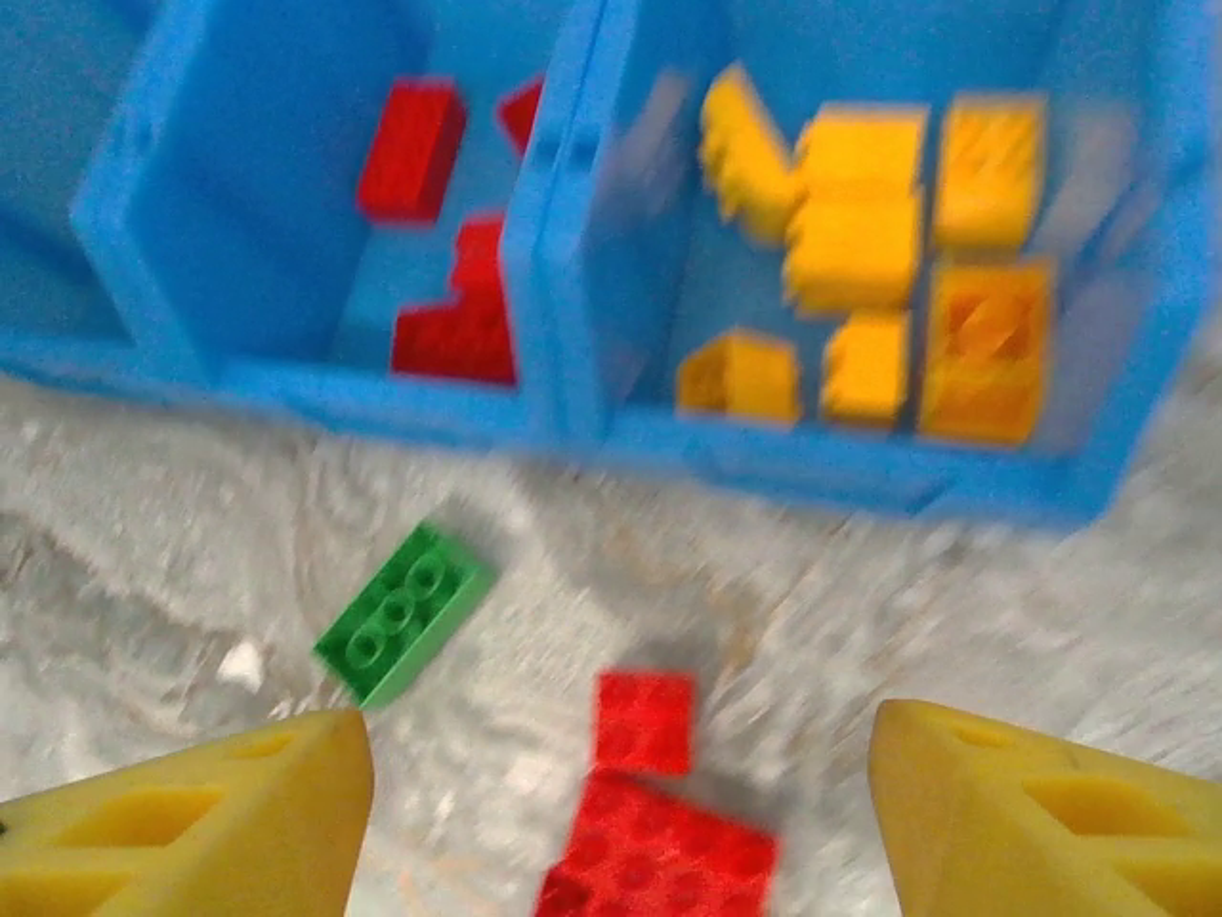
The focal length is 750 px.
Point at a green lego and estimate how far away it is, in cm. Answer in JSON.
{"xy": [396, 625], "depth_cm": 27.1}
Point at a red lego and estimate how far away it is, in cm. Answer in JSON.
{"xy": [417, 138], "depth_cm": 33.4}
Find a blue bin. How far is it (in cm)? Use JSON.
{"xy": [646, 277], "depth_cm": 25.1}
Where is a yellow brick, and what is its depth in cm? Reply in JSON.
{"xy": [995, 134], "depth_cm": 27.1}
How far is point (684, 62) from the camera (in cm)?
26.5
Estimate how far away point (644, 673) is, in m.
0.246
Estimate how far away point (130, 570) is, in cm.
32.7
